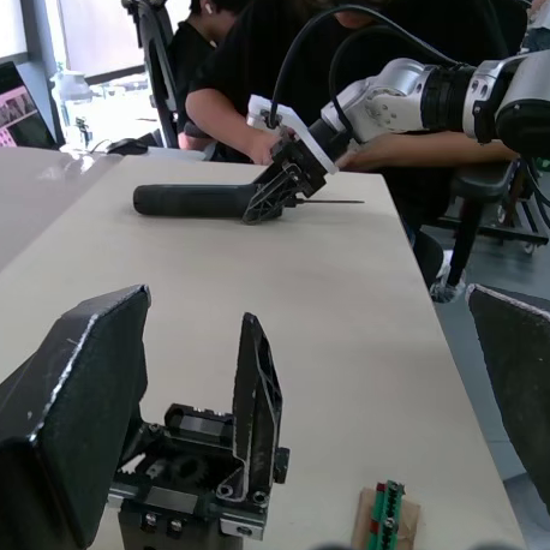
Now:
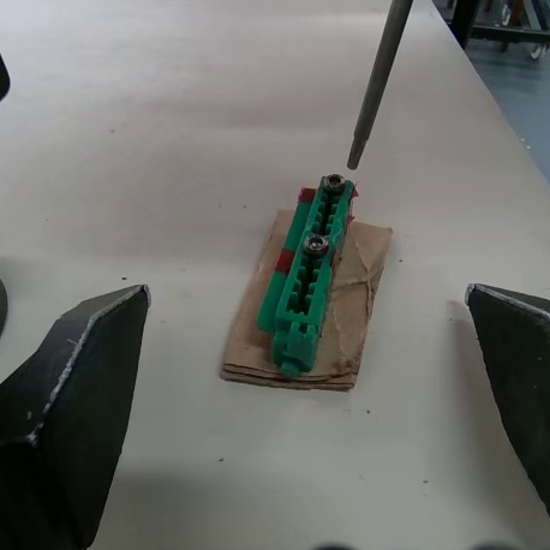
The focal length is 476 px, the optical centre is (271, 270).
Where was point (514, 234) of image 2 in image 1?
[481, 511]
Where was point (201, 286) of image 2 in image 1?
[331, 532]
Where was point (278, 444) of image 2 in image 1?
out of view
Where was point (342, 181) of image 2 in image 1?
[398, 484]
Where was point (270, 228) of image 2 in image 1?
[360, 498]
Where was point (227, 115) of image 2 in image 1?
[327, 414]
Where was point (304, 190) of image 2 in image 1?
[379, 484]
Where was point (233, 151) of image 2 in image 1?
[334, 443]
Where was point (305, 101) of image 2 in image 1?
[369, 406]
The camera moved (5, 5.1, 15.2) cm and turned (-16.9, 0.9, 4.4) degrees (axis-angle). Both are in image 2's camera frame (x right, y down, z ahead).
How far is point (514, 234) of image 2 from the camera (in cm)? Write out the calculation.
Match in image 1: (481, 511)
Lens distortion: small
Without the rotation = (481, 511) rotated by (16.9, -0.9, -4.4) degrees = (465, 338)
Disparity in y = 338 - 234 = 104 px
Pixels from centre = 338 - 270 = 68 px
Depth = (focal length · move down - pixels from centre · move ahead) / disparity = (476 · 5.1 - 68 · 15.2) / 104 = (2427.6 - 1033.6) / 104 = 1394 / 104 = 13.4 cm
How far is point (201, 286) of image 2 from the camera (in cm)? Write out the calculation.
Match in image 1: (331, 532)
Lens distortion: small
Without the rotation = (331, 532) rotated by (16.9, -0.9, -4.4) degrees = (330, 366)
Disparity in x = 330 - 201 = 129 px
Pixels from centre = 330 - 271 = 59 px
Depth = (focal length · move right - pixels from centre · move ahead) / disparity = (476 · 5 - 59 · 15.2) / 129 = (2380 - 896.8) / 129 = 1483.2 / 129 = 11.5 cm
